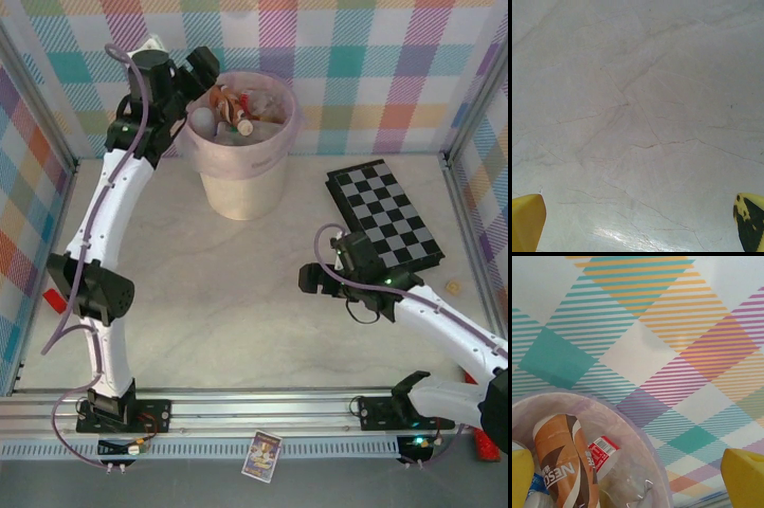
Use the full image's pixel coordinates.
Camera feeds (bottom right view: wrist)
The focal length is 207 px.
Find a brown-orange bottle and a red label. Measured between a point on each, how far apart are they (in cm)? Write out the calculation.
Brown-orange bottle: at (560, 460), depth ≈ 22.2 cm
Red label: at (601, 449), depth ≈ 29.7 cm
Difference across the image ≈ 3.7 cm
Depth difference = 29.7 - 22.2 = 7.5 cm
Straight-line distance = √(difference across the image² + depth difference²) = √(3.7² + 7.5²) = 8.4 cm
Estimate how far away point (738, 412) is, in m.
0.418
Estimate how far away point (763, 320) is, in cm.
28.3
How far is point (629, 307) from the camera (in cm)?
26.2
